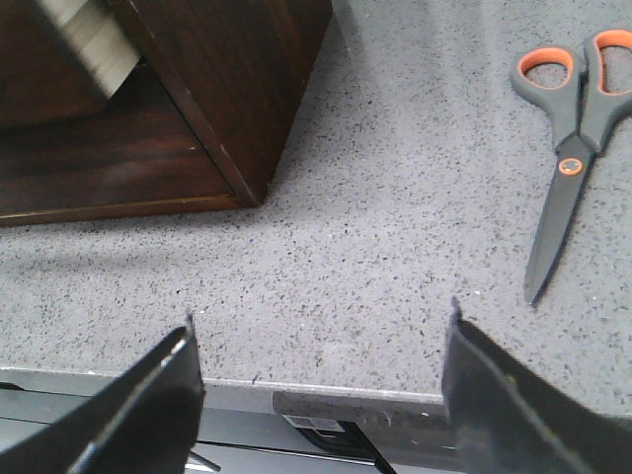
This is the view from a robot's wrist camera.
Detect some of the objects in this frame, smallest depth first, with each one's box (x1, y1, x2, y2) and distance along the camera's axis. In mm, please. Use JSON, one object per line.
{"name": "dark brown wooden box", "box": [0, 0, 331, 225], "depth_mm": 274}
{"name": "gray scissors", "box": [511, 30, 632, 304], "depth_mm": 277}

